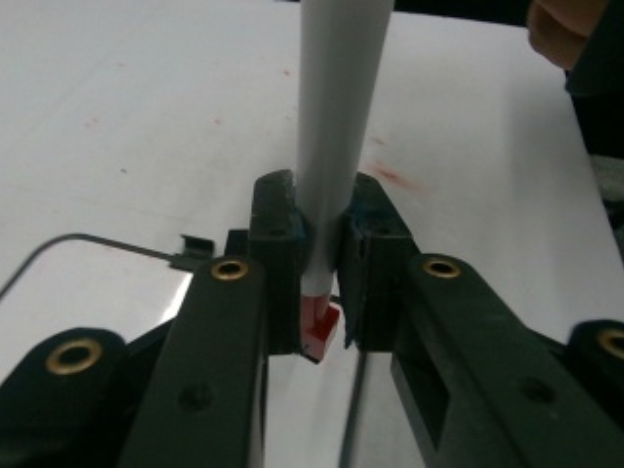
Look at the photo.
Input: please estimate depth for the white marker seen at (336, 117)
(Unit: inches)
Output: roughly 2.8 in
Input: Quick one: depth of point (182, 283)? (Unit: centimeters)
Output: roughly 19.0 cm
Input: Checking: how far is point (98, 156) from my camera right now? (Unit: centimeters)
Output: roughly 24.8 cm
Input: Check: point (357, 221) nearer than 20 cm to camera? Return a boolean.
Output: true
